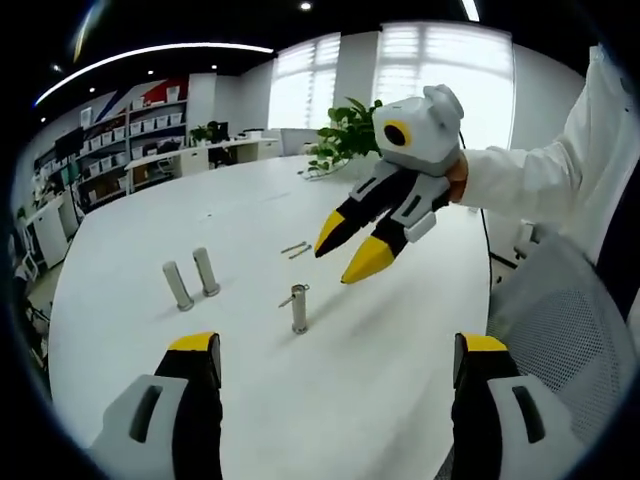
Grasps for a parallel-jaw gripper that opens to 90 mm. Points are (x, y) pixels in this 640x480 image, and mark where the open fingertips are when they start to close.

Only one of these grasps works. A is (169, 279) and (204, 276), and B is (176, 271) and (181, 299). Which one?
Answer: B

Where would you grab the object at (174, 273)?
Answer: [[163, 291], [190, 278]]

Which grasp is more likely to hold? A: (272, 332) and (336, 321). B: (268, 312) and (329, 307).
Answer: B

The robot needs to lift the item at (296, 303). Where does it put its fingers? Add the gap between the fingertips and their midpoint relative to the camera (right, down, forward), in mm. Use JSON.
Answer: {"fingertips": [[285, 311], [312, 307]], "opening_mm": 29, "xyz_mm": [-36, 68, 209]}

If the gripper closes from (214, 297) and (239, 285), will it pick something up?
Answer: No

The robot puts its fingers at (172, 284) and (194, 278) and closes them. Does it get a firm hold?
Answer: No

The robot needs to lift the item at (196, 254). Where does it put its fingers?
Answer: [[194, 274], [216, 268]]

